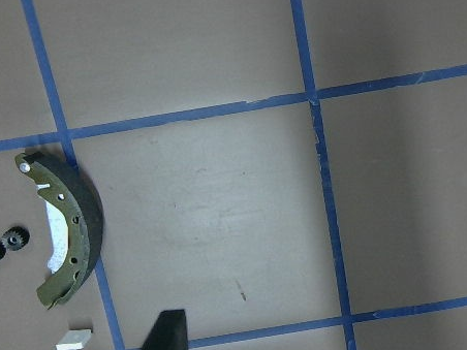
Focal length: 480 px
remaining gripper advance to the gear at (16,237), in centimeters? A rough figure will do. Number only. 30
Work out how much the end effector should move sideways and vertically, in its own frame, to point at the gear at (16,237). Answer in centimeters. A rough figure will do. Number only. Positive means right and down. [-29, 7]
